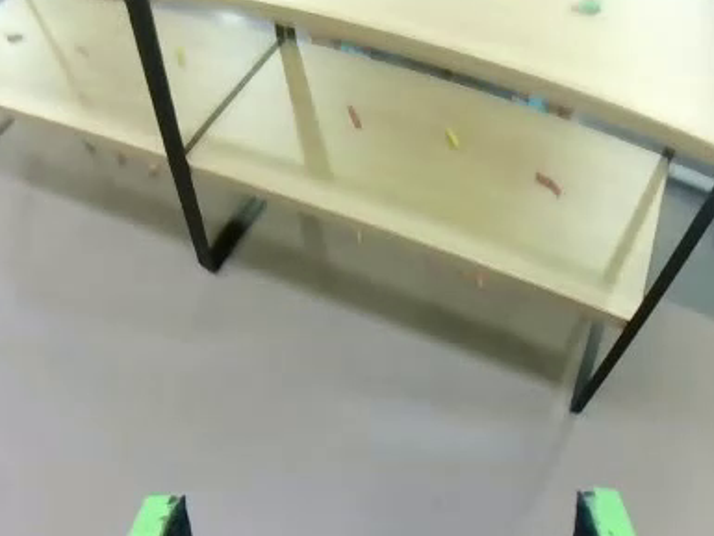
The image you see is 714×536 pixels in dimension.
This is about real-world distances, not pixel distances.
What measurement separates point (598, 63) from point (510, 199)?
18.7 centimetres

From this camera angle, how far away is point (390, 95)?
2.010ft

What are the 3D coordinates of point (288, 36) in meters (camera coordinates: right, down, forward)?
(-0.072, -0.242, 0.668)

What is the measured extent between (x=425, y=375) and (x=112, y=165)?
18.06 inches

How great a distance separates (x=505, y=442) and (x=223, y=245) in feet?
1.160

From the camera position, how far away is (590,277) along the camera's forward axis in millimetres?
499

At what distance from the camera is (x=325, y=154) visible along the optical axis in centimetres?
56.7

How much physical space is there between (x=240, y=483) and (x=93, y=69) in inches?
17.44

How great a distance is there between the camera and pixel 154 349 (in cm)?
64.1

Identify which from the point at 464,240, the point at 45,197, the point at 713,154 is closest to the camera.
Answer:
the point at 713,154

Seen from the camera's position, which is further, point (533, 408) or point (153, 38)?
point (533, 408)

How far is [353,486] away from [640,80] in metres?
0.405

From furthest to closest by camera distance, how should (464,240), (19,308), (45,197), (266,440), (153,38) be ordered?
(45,197)
(19,308)
(266,440)
(464,240)
(153,38)

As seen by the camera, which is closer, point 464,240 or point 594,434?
point 464,240

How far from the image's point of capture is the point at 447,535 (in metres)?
0.540

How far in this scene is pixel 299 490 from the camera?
1.846 feet

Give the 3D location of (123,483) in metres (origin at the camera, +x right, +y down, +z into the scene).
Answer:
(-0.215, 0.193, 0.563)

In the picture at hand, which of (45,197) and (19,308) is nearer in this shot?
(19,308)

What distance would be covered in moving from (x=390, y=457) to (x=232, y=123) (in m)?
0.333

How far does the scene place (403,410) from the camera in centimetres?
60.6

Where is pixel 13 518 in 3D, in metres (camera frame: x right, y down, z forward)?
(-0.324, 0.228, 0.538)

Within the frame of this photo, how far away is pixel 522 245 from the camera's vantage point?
51.5 centimetres

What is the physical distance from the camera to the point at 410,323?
0.658 m
